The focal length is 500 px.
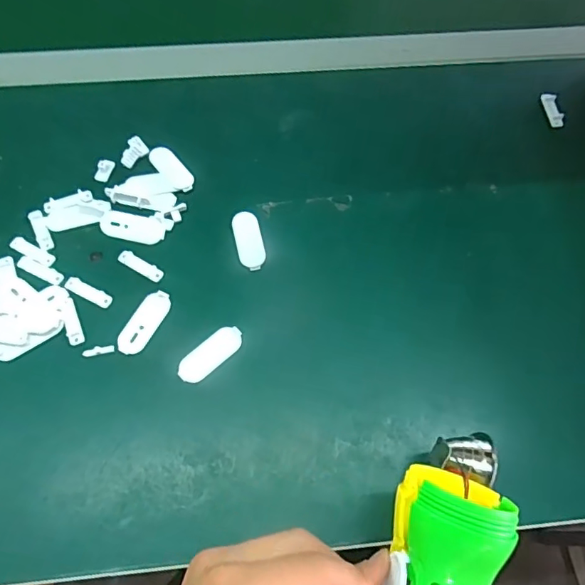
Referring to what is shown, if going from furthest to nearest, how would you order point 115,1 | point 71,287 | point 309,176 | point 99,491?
point 115,1
point 309,176
point 71,287
point 99,491

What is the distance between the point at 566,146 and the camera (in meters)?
0.448

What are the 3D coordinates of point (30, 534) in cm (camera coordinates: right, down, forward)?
(-15.7, 14.6, 30.1)

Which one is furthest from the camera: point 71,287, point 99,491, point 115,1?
point 115,1

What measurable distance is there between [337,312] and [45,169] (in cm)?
27.1

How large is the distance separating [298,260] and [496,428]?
18.5cm

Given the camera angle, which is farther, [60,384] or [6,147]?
[6,147]

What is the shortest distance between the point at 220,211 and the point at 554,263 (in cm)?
26.4

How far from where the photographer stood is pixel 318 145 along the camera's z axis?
43.4 cm

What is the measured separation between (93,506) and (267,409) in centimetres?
12.2

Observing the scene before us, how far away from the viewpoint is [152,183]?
0.403 m

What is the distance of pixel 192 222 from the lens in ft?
1.291

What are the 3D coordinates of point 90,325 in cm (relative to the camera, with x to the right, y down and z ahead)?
(-14.4, 2.4, 35.6)

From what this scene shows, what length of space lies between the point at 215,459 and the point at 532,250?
28.7cm

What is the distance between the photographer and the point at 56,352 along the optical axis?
346 mm

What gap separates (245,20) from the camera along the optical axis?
3.940ft

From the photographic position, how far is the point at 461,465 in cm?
28.3

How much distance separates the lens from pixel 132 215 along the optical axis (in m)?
0.391

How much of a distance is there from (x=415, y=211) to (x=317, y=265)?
0.307 feet

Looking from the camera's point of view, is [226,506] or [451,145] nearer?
[226,506]

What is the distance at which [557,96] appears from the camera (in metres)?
0.465

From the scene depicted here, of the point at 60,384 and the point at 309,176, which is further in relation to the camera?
the point at 309,176

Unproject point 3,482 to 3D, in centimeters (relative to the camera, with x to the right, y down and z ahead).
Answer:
(-18.1, 12.0, 31.4)
